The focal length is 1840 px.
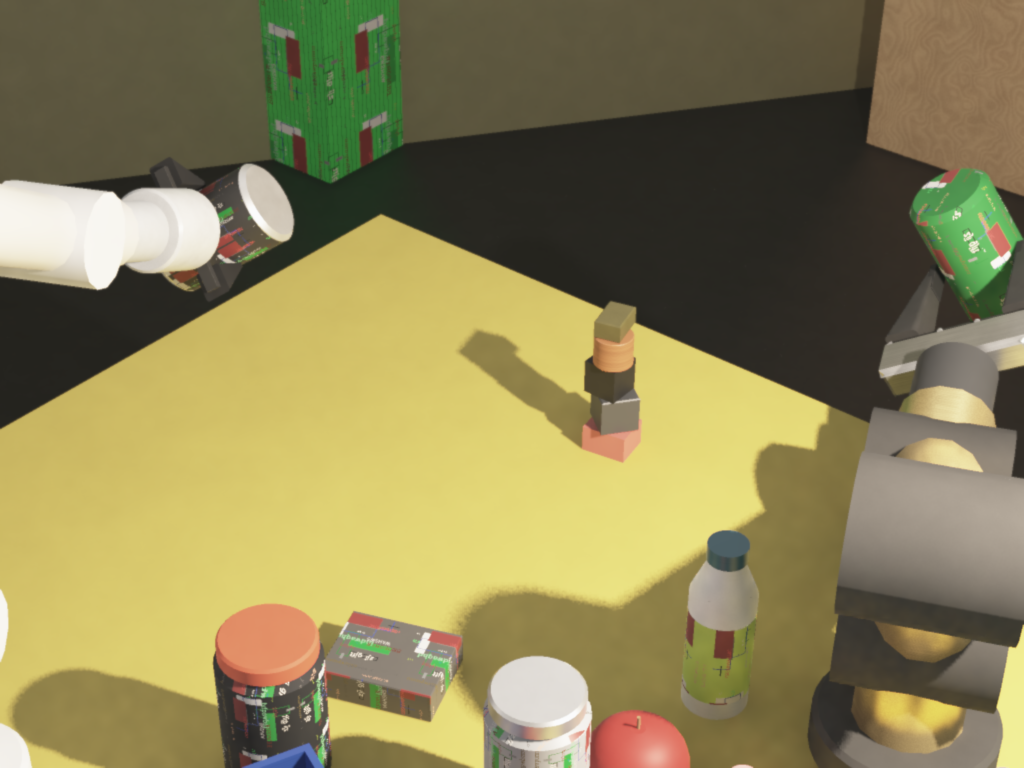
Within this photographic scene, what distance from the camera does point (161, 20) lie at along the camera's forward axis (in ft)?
11.593

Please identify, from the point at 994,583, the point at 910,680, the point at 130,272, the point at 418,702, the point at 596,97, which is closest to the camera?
the point at 994,583

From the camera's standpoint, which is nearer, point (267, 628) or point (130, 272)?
point (267, 628)

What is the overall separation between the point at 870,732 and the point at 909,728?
33mm

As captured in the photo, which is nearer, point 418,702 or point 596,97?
point 418,702

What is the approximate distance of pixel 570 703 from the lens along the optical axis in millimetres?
1173

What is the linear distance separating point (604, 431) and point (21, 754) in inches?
22.37

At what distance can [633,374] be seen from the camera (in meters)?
1.581

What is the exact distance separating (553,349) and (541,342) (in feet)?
0.054

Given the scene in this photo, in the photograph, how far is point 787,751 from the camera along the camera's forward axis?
1322mm

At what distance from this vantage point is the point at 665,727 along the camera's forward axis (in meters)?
1.253

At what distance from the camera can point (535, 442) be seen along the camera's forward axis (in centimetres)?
162.5

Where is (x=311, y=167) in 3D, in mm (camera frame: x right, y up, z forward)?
(-401, 433, 3686)

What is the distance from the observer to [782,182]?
3693 millimetres

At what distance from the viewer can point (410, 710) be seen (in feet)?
4.404

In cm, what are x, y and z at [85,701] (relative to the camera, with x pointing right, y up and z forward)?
(-31.4, -23.4, 135.9)

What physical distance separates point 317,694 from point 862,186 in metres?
2.648
